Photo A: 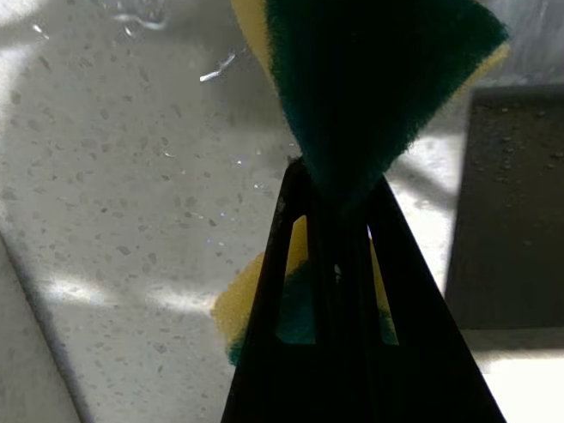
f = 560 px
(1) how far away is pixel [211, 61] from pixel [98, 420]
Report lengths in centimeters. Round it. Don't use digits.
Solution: Eighteen centimetres
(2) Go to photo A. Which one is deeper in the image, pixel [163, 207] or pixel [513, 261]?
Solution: Pixel [513, 261]
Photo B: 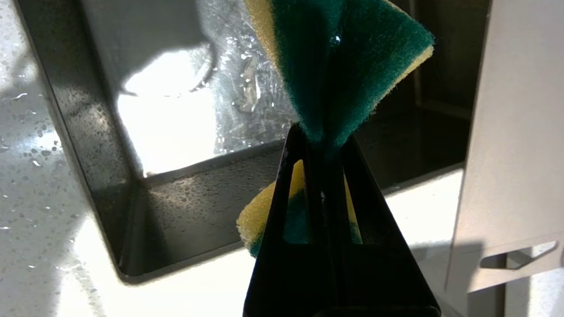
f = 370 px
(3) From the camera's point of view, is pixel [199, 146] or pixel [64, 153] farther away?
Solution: Pixel [199, 146]
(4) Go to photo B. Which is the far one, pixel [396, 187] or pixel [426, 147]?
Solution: Pixel [426, 147]
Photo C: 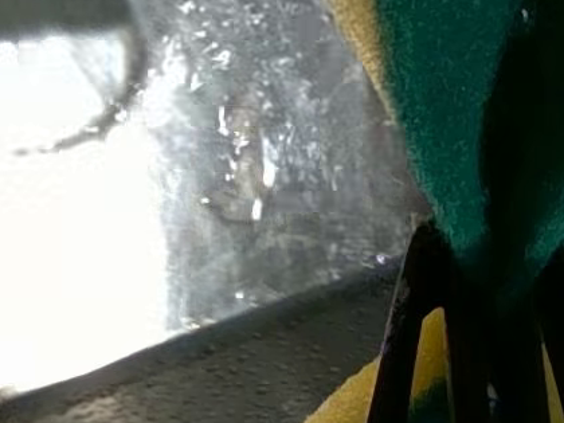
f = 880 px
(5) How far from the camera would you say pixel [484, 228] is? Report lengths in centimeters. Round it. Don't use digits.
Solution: Eleven centimetres
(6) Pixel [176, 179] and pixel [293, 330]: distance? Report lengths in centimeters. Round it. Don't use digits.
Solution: Eleven centimetres
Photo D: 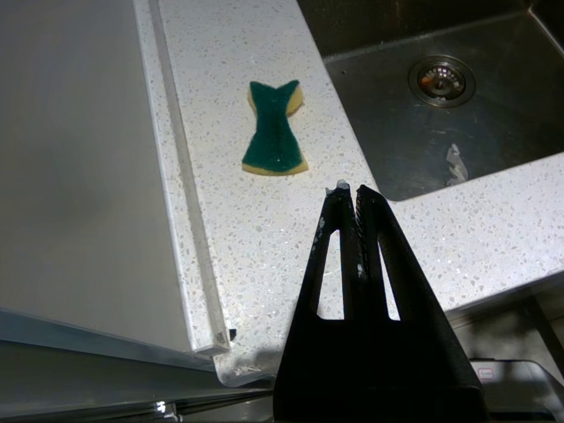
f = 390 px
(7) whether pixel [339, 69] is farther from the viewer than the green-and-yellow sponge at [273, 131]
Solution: Yes
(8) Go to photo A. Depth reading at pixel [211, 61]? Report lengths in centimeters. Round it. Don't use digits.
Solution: Sixteen centimetres
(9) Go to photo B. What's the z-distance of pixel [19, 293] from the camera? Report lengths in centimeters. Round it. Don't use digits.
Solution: Twenty-eight centimetres
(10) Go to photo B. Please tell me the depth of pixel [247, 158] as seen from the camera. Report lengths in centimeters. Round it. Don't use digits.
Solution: Fifty-four centimetres
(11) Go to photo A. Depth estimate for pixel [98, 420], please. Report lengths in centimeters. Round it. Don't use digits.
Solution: Twenty-six centimetres
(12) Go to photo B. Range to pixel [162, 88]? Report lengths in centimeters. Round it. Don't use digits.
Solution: Forty-eight centimetres
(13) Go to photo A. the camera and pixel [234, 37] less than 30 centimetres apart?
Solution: Yes
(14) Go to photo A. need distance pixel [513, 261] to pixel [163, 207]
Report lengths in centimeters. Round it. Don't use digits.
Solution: Eighteen centimetres
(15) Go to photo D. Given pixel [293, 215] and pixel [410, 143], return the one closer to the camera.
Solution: Pixel [293, 215]
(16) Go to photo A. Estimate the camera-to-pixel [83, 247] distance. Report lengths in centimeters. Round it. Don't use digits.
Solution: Twenty centimetres
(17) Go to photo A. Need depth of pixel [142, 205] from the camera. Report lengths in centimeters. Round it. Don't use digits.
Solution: Nineteen centimetres
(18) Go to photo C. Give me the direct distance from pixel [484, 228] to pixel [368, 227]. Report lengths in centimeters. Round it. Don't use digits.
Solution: Forty-four centimetres
